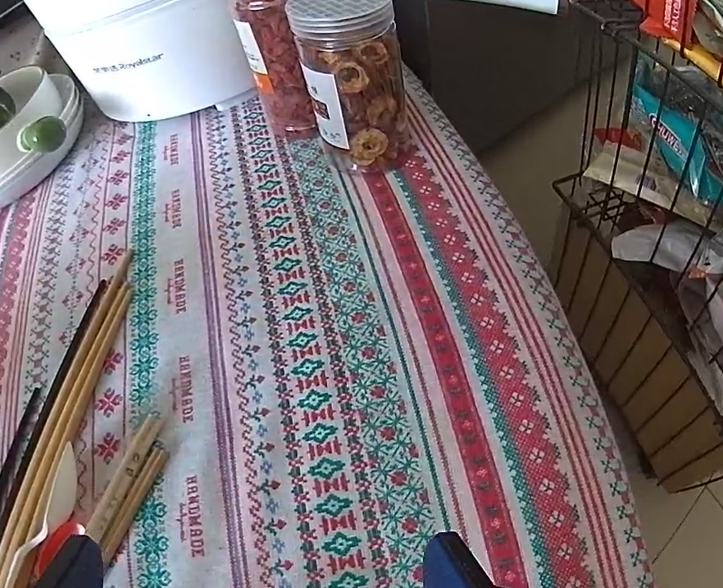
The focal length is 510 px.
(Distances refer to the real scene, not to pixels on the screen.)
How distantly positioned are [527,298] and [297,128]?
199 mm

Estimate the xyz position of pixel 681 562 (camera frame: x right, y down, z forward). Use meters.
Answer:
(0.378, 0.263, 0.425)

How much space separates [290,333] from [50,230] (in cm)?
23.1

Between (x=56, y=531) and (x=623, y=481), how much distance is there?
27.9 cm

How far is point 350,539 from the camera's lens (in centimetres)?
19.9

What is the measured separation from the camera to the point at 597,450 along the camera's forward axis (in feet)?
0.687

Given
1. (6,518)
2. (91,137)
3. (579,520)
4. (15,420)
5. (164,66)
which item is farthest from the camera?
(91,137)

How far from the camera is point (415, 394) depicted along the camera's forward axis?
0.237 m

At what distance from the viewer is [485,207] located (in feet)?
0.988

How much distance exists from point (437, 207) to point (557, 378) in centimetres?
12.6

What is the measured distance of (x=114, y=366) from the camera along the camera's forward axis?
266 mm

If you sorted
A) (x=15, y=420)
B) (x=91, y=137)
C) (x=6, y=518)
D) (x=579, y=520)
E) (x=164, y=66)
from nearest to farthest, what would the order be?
(x=579, y=520) → (x=6, y=518) → (x=15, y=420) → (x=164, y=66) → (x=91, y=137)

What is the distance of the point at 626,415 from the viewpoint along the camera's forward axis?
18.39 inches

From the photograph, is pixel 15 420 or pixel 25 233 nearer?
pixel 15 420

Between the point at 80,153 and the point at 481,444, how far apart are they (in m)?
0.402

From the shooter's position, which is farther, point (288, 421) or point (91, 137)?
point (91, 137)

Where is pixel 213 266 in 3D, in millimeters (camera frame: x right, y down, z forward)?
(-88, -18, 298)

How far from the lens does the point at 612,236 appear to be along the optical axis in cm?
39.7

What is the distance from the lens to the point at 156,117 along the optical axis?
378 millimetres

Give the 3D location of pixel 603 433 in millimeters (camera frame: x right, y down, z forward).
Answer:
(119, 59, 217)

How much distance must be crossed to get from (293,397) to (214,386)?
4.4 centimetres

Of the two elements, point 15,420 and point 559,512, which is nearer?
point 559,512

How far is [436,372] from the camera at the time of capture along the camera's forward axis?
0.241 metres
